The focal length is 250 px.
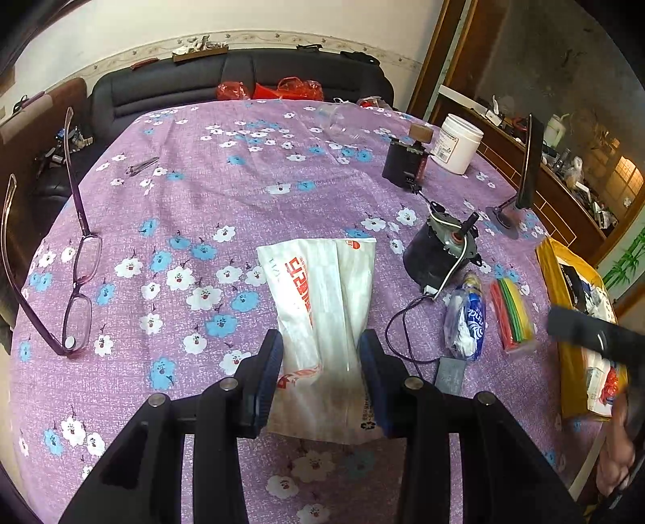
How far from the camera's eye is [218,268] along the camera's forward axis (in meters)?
0.191

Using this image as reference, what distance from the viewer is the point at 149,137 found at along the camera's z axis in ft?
1.028

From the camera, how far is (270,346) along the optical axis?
0.104 m

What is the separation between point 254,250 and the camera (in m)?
0.209

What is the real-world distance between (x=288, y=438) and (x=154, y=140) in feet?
1.492

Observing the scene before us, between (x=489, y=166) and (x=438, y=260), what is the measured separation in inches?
20.37

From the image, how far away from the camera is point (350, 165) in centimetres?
33.0

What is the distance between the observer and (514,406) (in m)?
0.157

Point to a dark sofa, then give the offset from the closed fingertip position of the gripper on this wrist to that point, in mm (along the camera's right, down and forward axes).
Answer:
(238,66), offset (-430, -1091, 763)

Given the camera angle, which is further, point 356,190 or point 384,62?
point 384,62

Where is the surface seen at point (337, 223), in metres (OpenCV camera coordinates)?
(0.016, -0.049, 0.249)

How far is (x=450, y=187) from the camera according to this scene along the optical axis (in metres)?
0.366

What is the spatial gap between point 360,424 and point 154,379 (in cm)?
13.4

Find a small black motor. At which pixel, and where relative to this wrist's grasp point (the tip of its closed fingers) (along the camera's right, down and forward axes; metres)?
(440, 254), offset (0.100, -0.049, 0.062)

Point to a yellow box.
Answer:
(572,373)

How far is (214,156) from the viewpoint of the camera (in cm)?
29.4

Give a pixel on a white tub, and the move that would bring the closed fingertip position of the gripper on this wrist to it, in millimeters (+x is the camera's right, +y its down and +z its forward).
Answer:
[460, 143], offset (261, -276, 238)

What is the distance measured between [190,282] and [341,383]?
14.1 centimetres

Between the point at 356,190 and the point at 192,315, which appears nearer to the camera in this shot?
the point at 192,315

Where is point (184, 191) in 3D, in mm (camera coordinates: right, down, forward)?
(-155, -91, 238)
